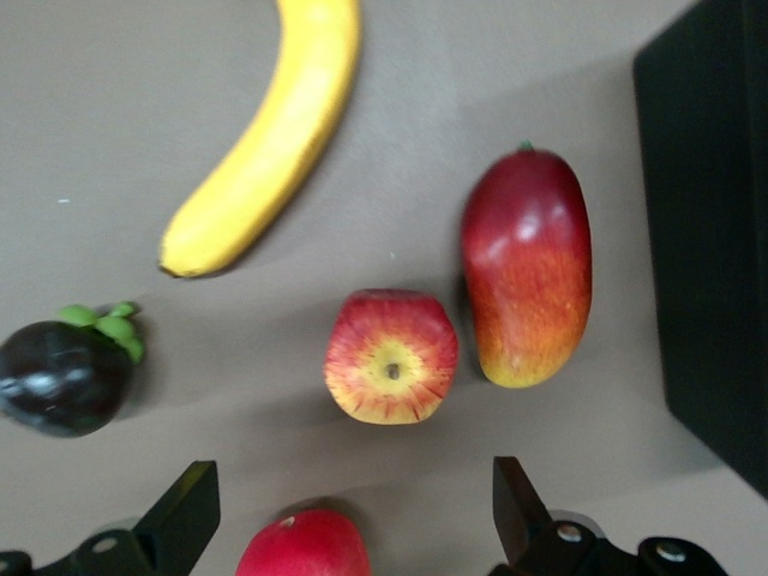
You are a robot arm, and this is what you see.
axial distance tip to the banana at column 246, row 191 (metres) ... 0.07
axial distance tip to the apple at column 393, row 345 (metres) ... 0.05
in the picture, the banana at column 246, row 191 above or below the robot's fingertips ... above
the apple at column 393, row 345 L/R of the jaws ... right
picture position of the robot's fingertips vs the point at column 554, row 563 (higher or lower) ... higher
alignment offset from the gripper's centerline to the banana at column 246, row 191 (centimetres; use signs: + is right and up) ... -6, 11
